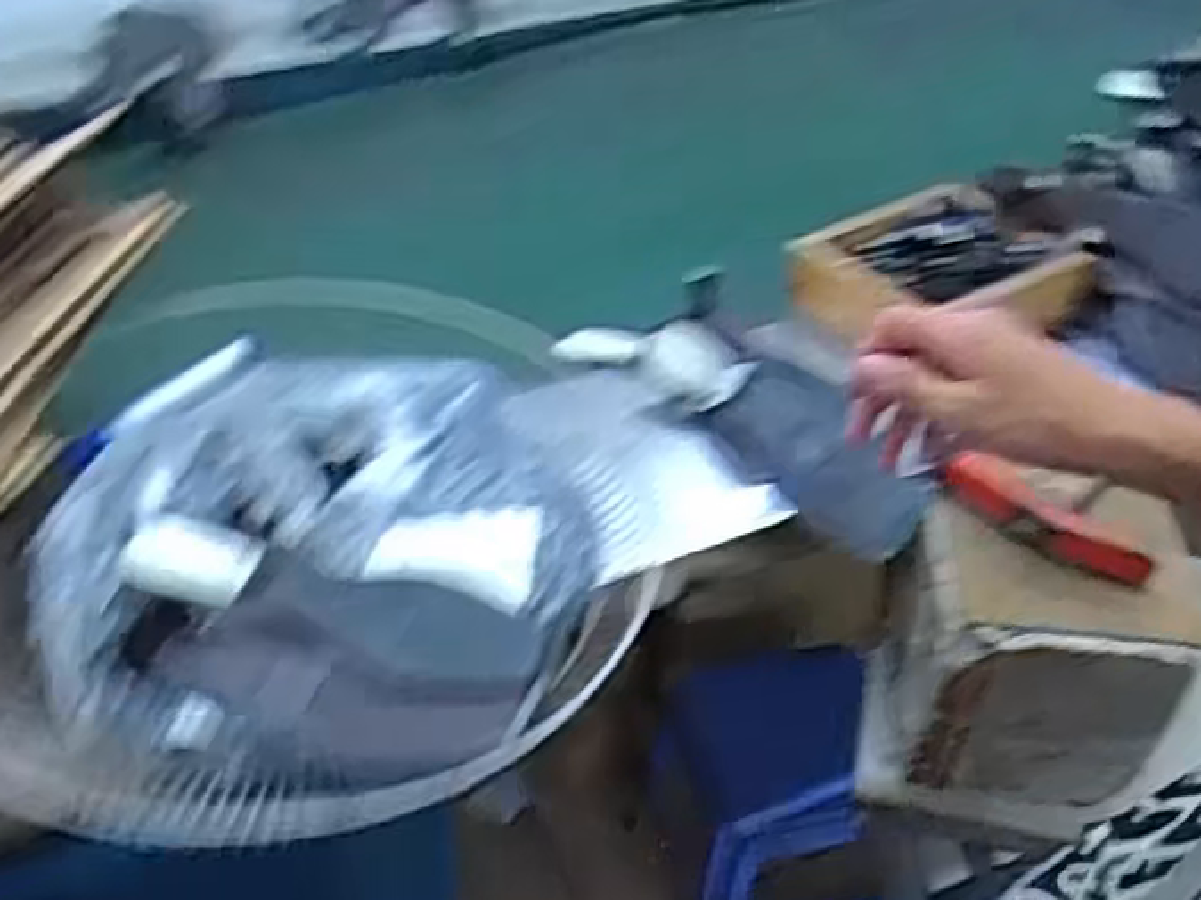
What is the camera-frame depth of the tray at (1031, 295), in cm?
100.7
